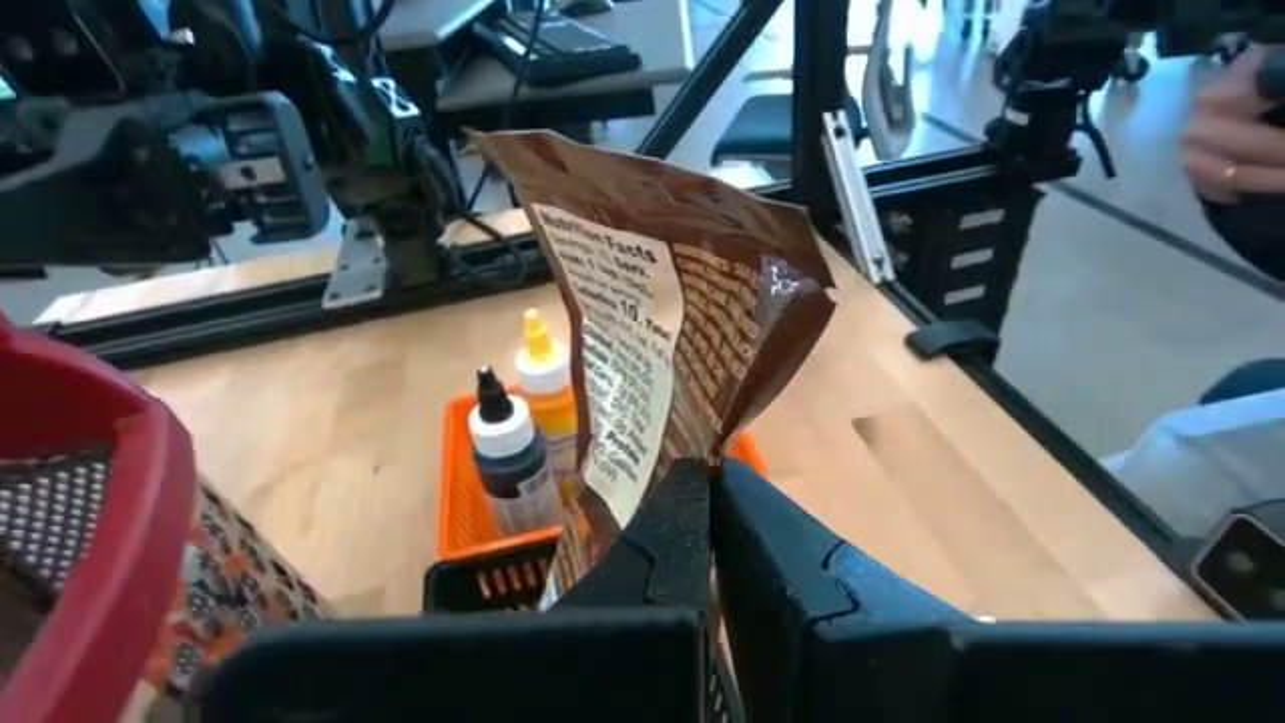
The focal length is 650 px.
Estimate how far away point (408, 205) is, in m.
0.527
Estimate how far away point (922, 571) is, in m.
0.315
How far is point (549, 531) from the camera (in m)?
0.287
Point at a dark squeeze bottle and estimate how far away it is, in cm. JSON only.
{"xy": [510, 450], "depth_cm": 28.9}
